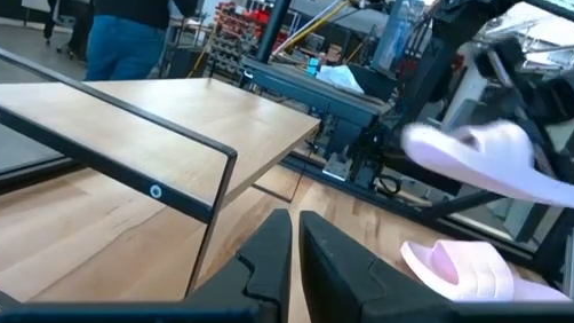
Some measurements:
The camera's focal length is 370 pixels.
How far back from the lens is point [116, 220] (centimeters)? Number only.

39.8

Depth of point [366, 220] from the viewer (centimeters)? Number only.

63.0

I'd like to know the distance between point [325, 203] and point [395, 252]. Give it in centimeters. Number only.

14.2

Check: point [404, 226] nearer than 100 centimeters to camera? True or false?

True

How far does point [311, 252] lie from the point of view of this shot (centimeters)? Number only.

8.3

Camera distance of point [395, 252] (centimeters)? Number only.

55.3

